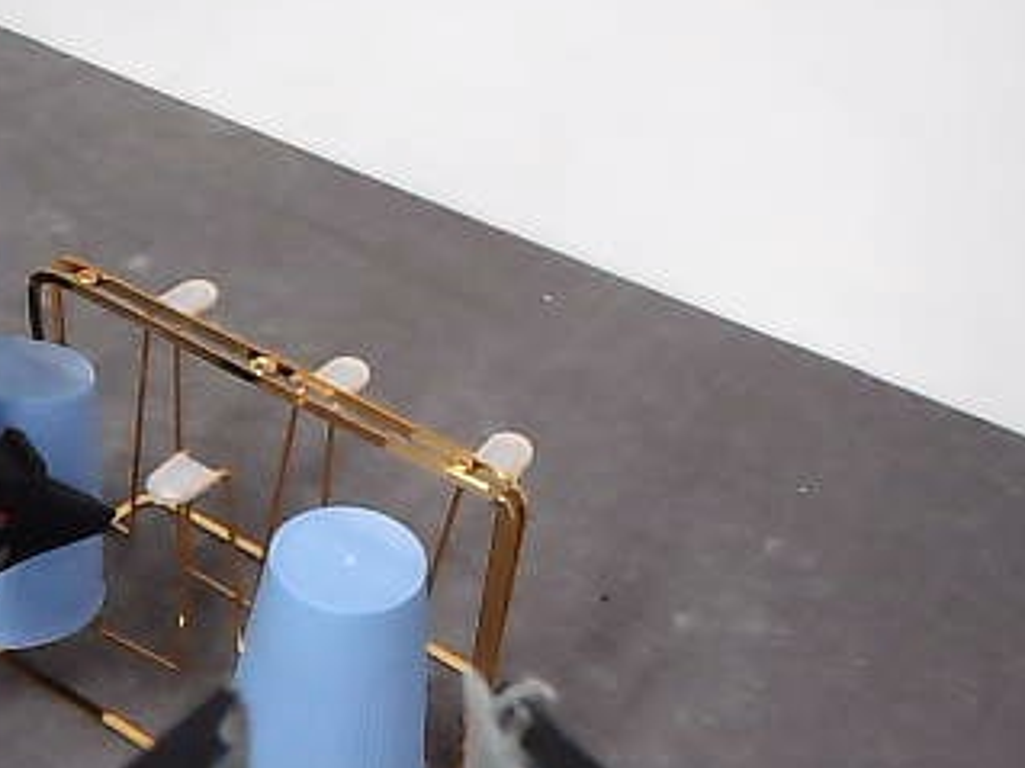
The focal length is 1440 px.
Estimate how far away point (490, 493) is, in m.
0.506
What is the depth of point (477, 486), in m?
0.505
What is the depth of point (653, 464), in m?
0.798
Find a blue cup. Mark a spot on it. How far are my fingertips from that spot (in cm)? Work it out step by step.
Where the fingertips would meet: pixel (383, 721), depth ~ 13.4 cm
Blue cup: pixel (329, 679), depth ~ 49.5 cm
Ahead = object depth - fingertip depth = 49.5 - 13.4 = 36.1 cm
Right of the fingertips ~ -1.9 cm
Down from the fingertips ~ 5.6 cm
Total distance = sqrt(ahead**2 + right**2 + down**2) = sqrt(36.1**2 + (-1.9)**2 + 5.6**2) = 36.6 cm
